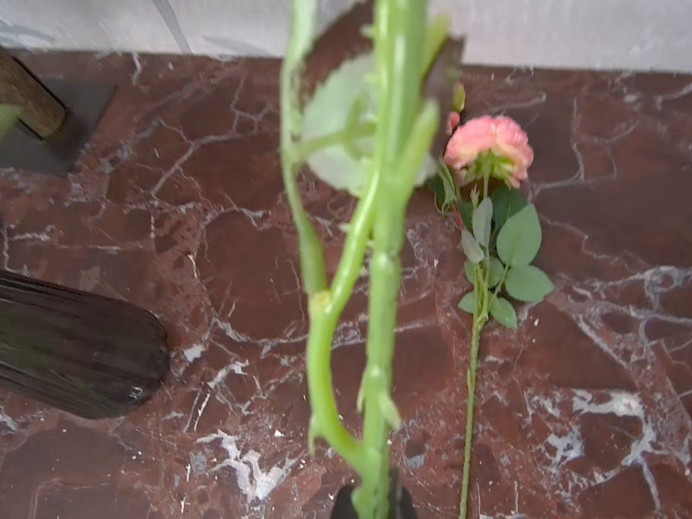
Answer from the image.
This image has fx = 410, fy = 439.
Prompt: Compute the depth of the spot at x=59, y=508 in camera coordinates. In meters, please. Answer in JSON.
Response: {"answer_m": 0.390}

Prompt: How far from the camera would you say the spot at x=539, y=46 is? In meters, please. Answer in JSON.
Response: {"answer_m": 0.460}

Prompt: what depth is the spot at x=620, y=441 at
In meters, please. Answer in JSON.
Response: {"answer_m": 0.305}

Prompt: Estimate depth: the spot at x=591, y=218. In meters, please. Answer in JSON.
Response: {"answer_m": 0.379}

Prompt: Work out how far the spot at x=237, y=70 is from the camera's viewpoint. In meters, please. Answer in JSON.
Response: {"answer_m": 0.567}

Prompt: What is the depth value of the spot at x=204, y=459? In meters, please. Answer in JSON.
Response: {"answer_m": 0.376}

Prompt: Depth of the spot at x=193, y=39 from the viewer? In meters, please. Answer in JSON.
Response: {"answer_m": 0.604}

